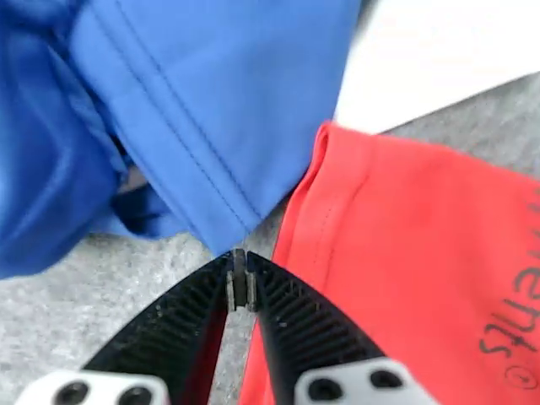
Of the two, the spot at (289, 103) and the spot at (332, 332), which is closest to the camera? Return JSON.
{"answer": "spot at (332, 332)"}

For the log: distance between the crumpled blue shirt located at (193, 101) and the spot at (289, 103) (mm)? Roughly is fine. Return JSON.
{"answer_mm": 30}

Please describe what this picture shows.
The picture shows a dark gripper with white parts above a grey, mottled surface on which lie a blue fabric item, a red fabric item with dark lettering, and a plain white item.

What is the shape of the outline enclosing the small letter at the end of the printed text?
The outline is circular.

